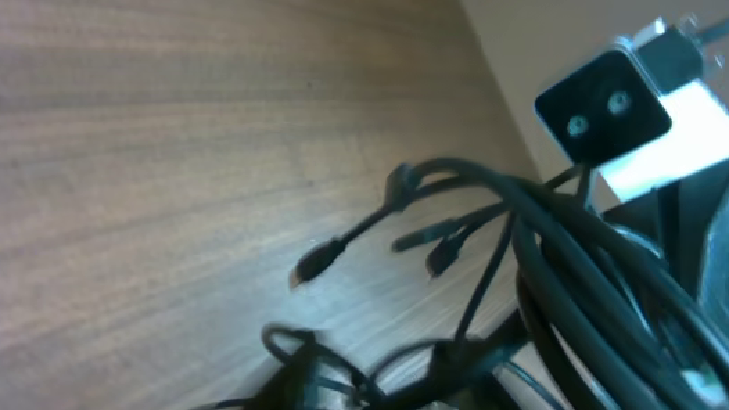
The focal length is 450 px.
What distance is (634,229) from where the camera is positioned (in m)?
0.148

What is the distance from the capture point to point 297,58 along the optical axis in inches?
21.11

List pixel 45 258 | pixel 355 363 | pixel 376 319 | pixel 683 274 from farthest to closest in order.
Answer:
pixel 376 319
pixel 355 363
pixel 45 258
pixel 683 274

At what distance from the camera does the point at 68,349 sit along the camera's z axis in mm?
303

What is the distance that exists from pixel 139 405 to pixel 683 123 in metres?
0.359

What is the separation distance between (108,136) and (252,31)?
0.695ft

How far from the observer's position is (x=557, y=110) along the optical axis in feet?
0.594

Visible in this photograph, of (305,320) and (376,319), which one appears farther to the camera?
(376,319)

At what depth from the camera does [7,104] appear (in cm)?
32.6

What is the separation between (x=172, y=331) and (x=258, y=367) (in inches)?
3.00

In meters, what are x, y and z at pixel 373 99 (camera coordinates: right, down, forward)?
(0.013, -0.143, 0.605)

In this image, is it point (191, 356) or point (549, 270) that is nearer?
point (549, 270)

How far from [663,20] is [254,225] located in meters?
0.725

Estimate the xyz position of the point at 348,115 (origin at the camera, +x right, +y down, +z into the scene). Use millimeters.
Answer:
(-19, -112, 562)

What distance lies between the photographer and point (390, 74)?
0.654m

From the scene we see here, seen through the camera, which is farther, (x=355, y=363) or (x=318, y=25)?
(x=318, y=25)

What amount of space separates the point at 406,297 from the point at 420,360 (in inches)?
2.82

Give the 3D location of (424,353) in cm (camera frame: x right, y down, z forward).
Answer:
(6.9, 16.9, 50.9)

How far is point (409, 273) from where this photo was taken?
1.766 ft

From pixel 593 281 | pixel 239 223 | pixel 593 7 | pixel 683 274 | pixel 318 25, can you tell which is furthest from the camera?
pixel 593 7

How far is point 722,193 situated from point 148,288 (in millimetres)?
352

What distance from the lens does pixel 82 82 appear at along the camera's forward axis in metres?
0.365

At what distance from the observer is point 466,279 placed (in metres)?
0.607
